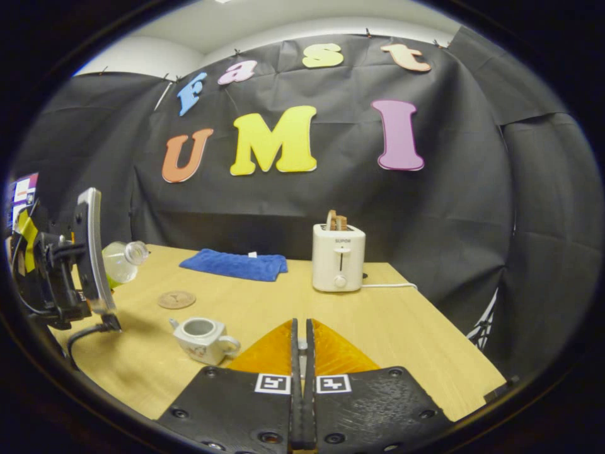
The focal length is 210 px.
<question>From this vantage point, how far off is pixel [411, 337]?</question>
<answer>Roughly 266 mm.</answer>
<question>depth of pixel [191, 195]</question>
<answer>Roughly 908 mm.</answer>
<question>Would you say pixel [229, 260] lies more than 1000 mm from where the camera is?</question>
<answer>Nope.</answer>
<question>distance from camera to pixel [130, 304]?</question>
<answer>Roughly 308 mm.</answer>
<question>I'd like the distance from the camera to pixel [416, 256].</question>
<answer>Roughly 669 mm.</answer>
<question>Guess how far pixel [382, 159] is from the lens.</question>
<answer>Roughly 640 mm.</answer>
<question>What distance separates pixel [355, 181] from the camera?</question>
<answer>Roughly 690 mm.</answer>
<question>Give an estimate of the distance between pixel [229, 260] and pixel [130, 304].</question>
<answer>Roughly 398 mm.</answer>
